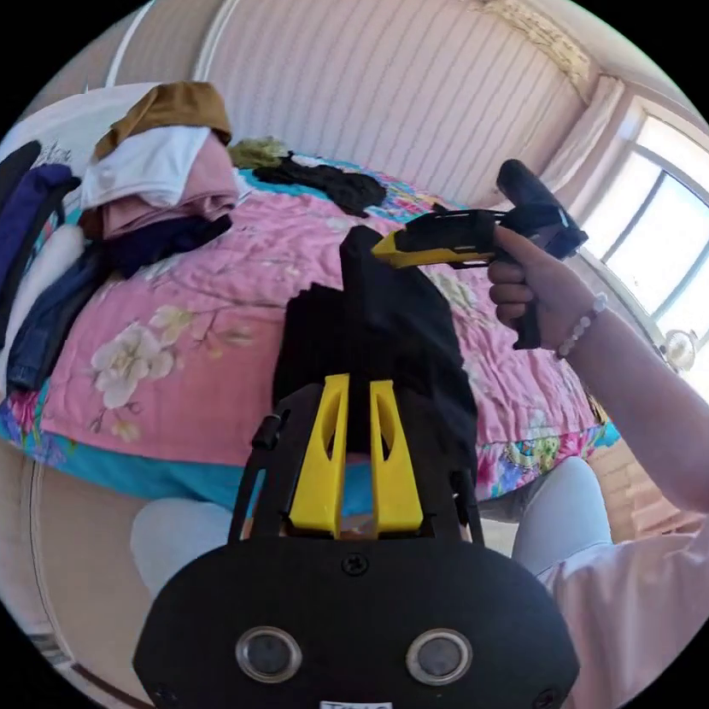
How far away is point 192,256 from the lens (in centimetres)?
39.9

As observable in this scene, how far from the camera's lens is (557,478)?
0.364 meters

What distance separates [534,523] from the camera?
301mm

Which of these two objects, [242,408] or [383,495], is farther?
[242,408]

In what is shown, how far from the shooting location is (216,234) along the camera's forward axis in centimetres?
44.1

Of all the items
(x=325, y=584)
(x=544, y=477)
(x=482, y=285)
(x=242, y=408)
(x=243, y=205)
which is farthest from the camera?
(x=482, y=285)

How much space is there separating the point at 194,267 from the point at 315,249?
0.262 meters

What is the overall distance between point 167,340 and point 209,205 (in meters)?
0.249

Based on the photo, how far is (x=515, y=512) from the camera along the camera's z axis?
45.2 centimetres

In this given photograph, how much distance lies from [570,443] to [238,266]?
84.6 cm

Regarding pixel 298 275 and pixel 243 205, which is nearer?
pixel 298 275

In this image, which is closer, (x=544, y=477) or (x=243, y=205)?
(x=544, y=477)

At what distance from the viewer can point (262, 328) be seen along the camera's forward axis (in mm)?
339

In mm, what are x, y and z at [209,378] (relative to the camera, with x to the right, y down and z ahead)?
(-181, 27, 269)

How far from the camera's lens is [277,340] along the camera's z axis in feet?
1.102

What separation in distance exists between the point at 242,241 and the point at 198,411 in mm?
389

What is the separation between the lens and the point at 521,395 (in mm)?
430

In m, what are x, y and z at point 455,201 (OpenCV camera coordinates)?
(0.867, -1.368, 1.779)

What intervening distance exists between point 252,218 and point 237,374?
18.24 inches

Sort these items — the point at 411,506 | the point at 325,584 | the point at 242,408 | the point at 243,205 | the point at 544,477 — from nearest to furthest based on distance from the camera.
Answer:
the point at 325,584
the point at 411,506
the point at 242,408
the point at 544,477
the point at 243,205

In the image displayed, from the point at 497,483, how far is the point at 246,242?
70.8cm

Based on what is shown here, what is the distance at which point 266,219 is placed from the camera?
0.548 meters

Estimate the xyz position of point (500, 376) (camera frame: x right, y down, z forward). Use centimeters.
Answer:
(30.8, 4.1, 44.8)
